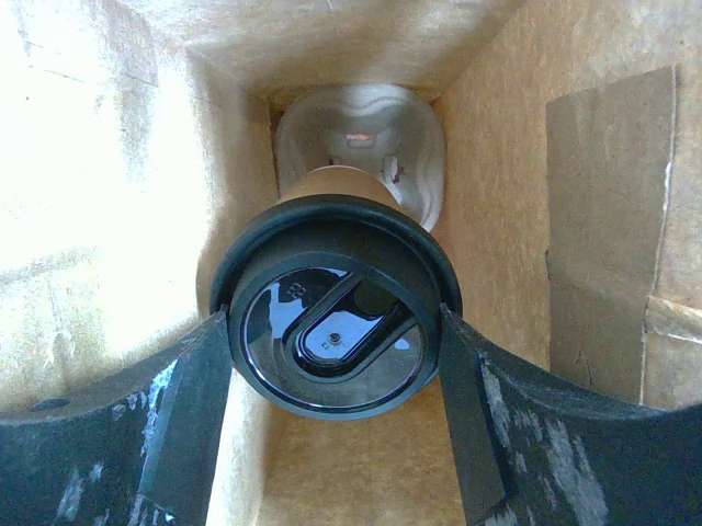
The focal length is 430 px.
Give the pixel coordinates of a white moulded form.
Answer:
(362,132)

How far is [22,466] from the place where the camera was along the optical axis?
1.02 inches

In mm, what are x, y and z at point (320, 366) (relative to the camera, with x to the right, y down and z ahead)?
(-5, 17, 70)

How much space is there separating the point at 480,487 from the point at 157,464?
0.024m

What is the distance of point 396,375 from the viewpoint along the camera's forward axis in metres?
0.070

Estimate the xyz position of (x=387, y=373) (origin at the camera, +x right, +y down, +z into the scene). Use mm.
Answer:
(6, 18, 70)

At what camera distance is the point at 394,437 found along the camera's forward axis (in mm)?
33

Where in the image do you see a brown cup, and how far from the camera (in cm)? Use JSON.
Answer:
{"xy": [335, 329], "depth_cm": 7.1}

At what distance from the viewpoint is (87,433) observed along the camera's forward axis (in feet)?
0.104

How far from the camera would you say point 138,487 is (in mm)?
31

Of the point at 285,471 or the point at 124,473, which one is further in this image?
the point at 285,471

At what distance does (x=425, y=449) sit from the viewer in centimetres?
3.2

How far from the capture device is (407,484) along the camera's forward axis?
3.1 cm

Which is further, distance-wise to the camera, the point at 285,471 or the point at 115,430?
the point at 285,471

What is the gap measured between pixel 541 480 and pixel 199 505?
25 millimetres

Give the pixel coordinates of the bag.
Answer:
[527,164]

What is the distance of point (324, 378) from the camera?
0.071m

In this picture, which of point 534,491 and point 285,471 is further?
point 285,471

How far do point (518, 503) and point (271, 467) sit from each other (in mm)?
32
